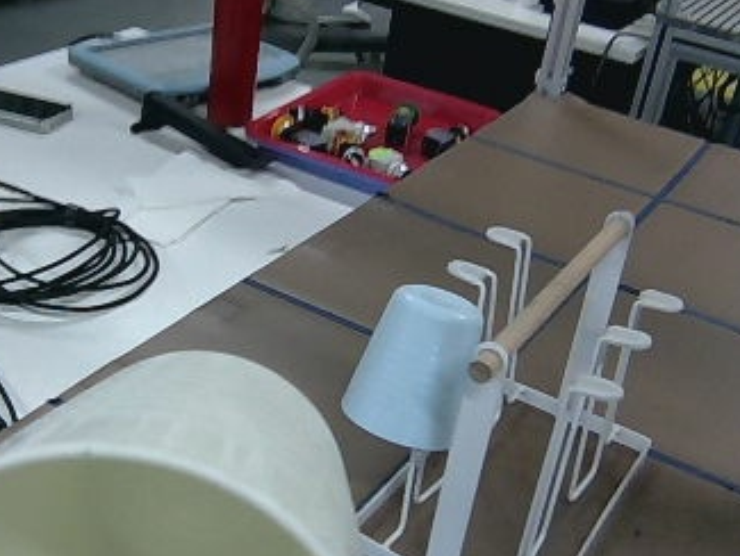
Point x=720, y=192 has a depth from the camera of 1.26 m.
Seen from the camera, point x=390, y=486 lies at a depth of 0.72 m.
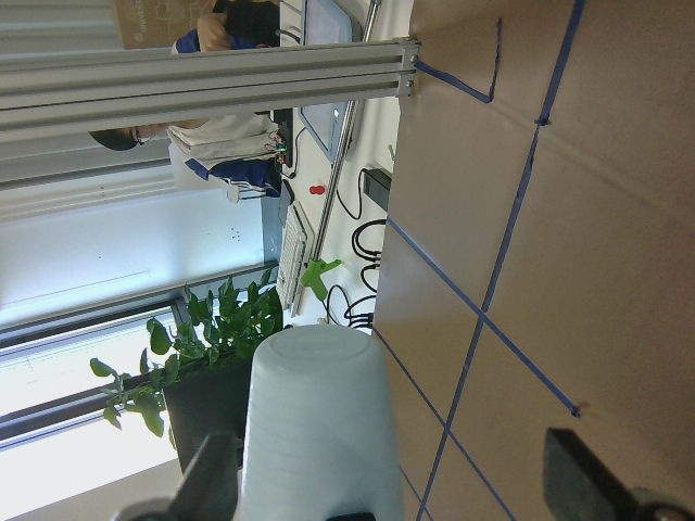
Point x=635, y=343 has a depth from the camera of 0.44 m.
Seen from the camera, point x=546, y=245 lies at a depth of 0.51 m.
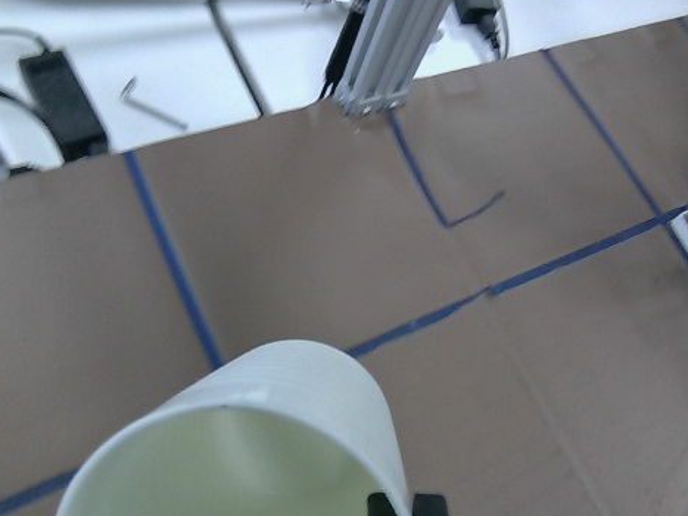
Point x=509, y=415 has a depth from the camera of 0.57 m.
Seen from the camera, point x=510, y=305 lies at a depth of 0.62 m.
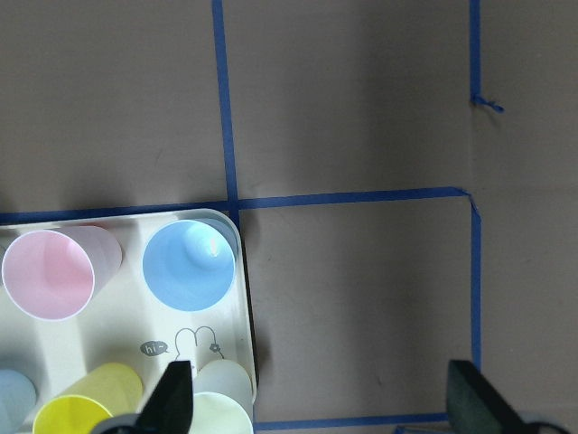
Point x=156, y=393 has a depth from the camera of 0.12 m.
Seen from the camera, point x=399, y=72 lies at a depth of 0.40 m.
